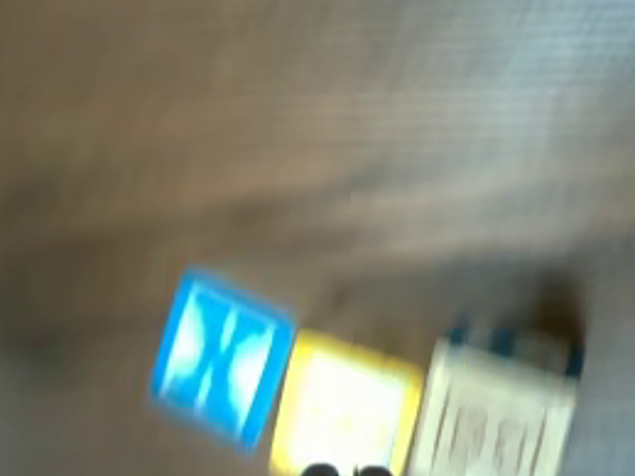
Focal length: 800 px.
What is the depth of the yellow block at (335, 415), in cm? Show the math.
Actual span ≈ 2.9 cm
Opposite edges: (282, 404), (412, 431)
Span in pixels = √((412 - 282)² + (431 - 404)²) = 133 px
Distance from the camera = focal length · actual span / span in pixels = 800 · 2.9 / 133 = 17.4 cm
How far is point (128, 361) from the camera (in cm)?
22.3
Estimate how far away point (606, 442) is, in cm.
18.2
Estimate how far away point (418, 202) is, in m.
0.189
